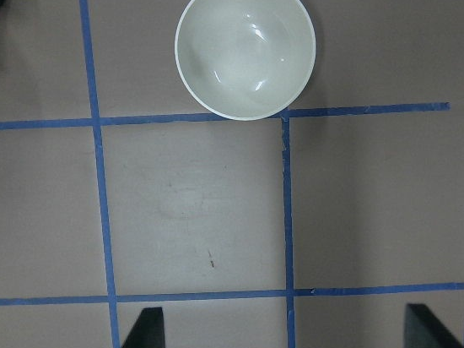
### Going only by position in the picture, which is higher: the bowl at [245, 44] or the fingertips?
the bowl at [245, 44]

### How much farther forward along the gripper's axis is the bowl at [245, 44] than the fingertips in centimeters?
34.3 cm

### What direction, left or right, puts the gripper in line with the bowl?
left

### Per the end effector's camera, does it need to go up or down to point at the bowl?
up

